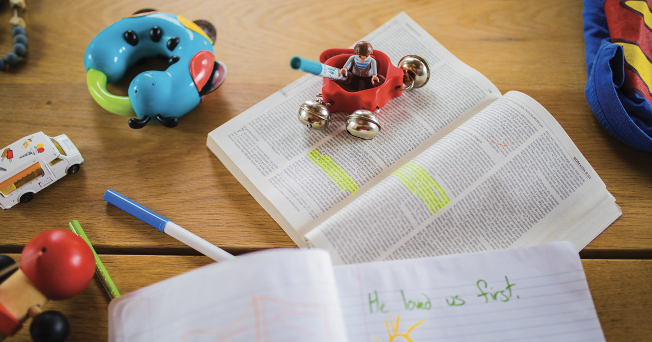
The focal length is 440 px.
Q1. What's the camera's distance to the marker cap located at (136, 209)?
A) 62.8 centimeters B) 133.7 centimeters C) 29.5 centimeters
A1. C

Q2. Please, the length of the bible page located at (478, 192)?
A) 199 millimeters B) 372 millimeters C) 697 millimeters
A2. A

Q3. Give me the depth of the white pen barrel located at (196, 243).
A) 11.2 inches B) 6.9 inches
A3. A

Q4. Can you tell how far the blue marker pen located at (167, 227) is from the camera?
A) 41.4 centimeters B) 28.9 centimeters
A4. B

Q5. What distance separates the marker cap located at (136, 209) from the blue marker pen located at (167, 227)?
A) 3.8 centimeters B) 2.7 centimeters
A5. B

